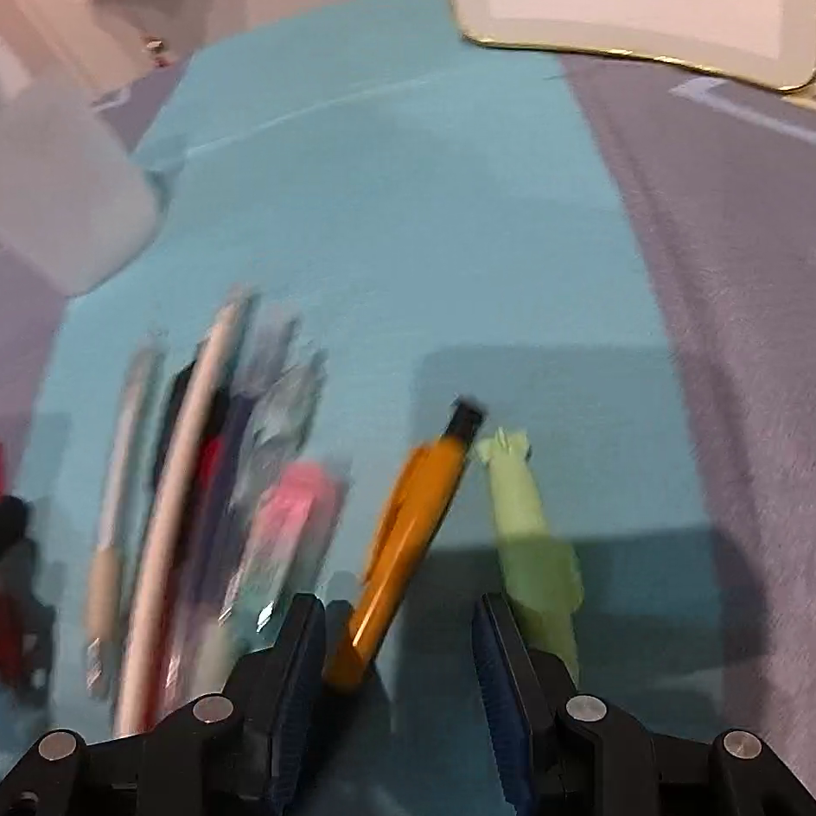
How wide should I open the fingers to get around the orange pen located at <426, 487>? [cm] 1.4 cm
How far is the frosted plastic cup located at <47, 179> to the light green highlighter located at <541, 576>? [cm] 23.3 cm
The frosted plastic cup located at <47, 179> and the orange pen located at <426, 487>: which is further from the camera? the frosted plastic cup
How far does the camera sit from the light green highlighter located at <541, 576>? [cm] 11.8 cm
